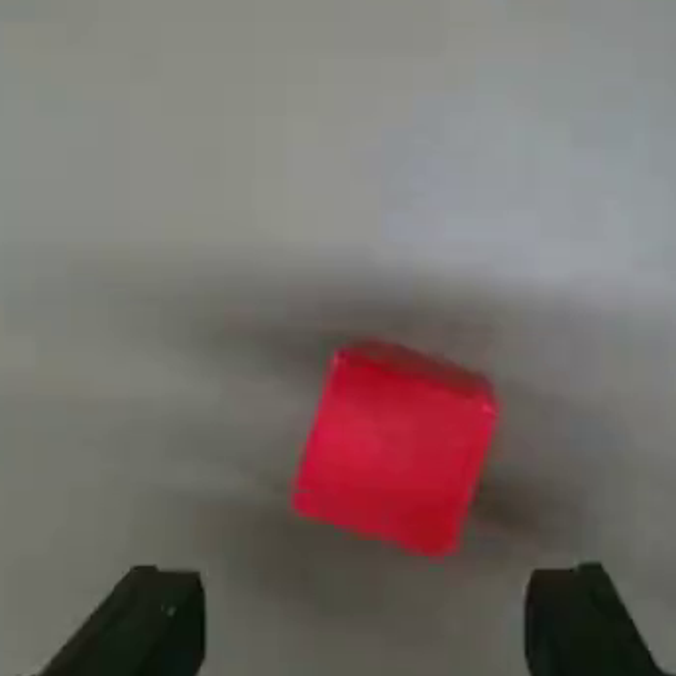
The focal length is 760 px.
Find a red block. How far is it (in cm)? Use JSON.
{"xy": [405, 419], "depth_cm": 21.5}
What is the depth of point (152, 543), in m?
0.274
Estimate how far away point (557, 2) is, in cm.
24.7
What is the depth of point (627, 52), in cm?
24.7
